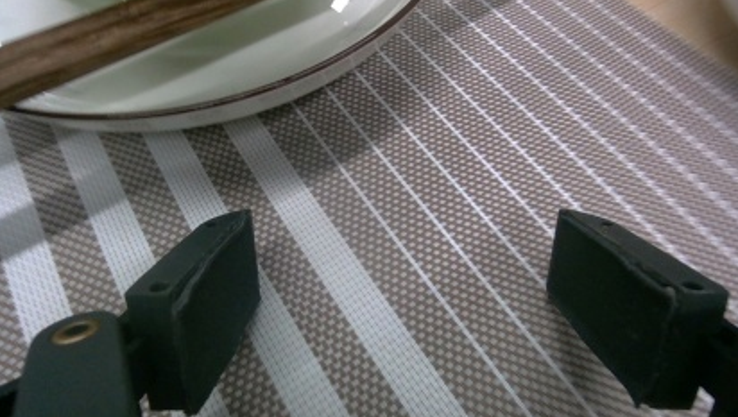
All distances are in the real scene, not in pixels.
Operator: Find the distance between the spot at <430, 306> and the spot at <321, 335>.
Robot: ~1.2 inches
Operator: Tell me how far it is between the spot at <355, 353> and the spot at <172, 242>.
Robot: ~2.3 inches
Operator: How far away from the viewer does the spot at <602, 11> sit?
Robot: ~6.1 inches
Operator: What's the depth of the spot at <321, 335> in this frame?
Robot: ~3.9 inches
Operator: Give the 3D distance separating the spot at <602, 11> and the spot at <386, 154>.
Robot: ~4.5 inches
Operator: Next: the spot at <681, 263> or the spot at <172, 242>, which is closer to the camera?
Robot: The spot at <681, 263>
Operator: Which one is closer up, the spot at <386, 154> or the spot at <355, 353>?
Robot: The spot at <355, 353>
